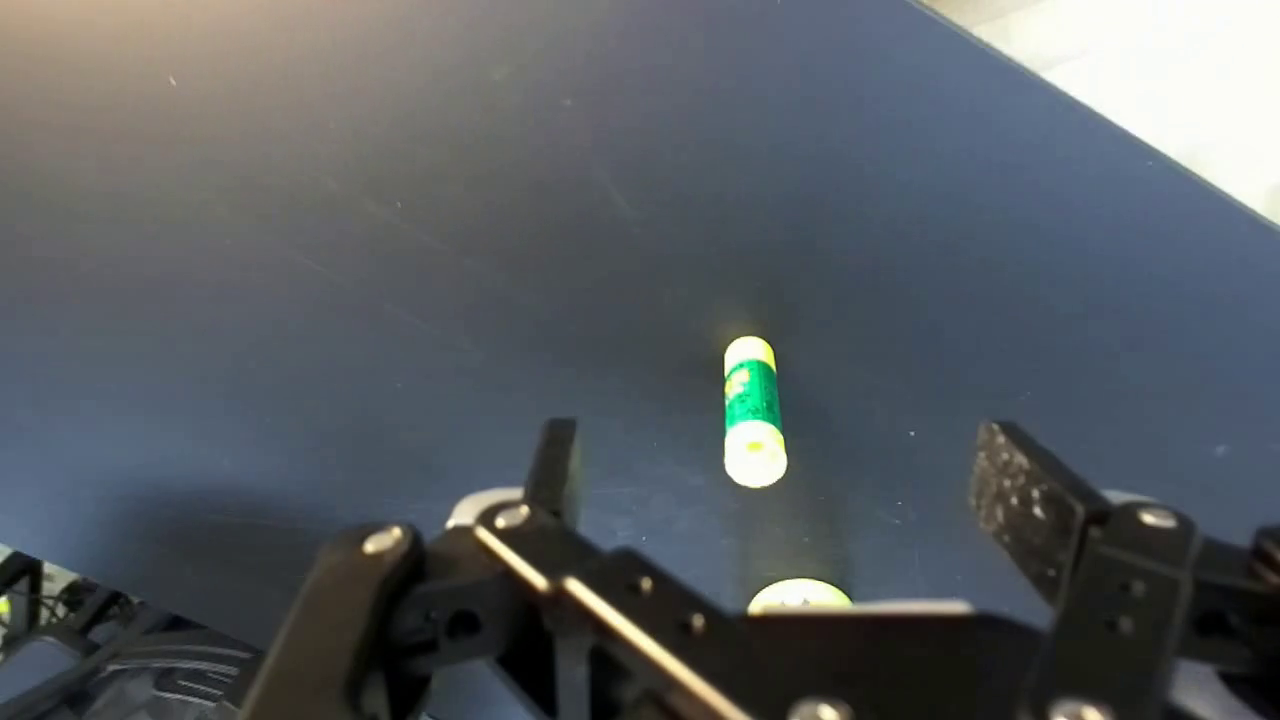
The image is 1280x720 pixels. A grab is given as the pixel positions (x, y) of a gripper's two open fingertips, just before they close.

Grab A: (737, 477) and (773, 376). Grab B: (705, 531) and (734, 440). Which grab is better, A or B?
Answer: A

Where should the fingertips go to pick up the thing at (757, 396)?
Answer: [[706, 430], [801, 426]]

